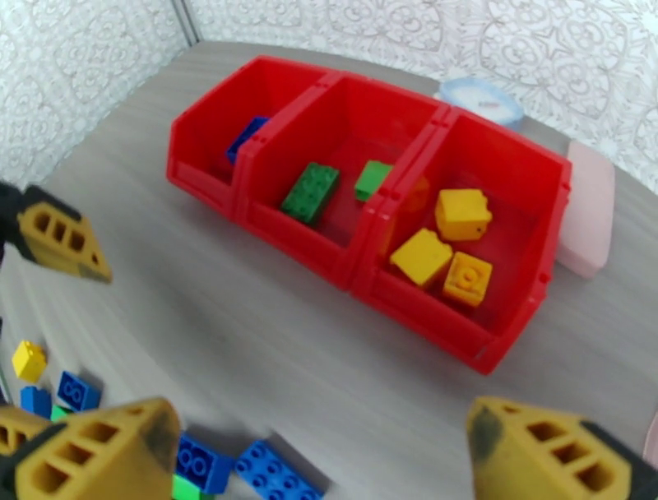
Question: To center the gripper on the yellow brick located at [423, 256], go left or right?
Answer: Right.

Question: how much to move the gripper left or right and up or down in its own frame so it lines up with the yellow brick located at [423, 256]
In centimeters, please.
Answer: Right by 7.0cm; down by 3.2cm.

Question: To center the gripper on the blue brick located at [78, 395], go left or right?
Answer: Left.

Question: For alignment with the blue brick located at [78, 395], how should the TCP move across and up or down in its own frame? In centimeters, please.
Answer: Left by 24.7cm; down by 15.2cm.

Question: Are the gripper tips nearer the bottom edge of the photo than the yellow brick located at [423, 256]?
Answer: Yes.

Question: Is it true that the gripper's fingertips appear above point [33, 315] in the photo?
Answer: No.

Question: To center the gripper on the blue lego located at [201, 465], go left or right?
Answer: Left.

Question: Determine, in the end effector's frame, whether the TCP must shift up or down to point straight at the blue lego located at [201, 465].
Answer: Down.

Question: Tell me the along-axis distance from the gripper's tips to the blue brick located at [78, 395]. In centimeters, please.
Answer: ~9.5cm.

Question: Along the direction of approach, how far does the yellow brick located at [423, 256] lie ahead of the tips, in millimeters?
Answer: ~162mm.

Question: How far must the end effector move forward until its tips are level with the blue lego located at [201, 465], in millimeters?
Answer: ~48mm.

